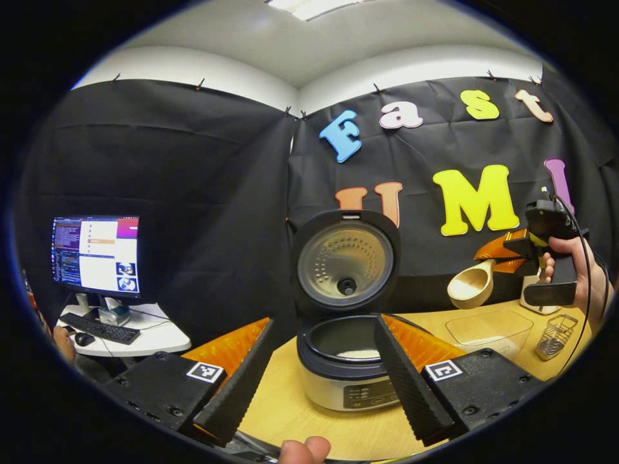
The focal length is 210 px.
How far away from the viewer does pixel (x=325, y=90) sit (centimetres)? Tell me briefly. It's 144.0 centimeters away.
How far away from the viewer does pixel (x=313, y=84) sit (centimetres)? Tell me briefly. It's 154.4 centimeters away.
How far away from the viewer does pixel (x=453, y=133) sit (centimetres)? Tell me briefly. It's 61.0 centimeters away.
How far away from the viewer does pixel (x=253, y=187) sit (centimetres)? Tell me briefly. It's 97.0 centimeters away.
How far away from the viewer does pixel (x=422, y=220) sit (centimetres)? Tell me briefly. It's 71.3 centimeters away.
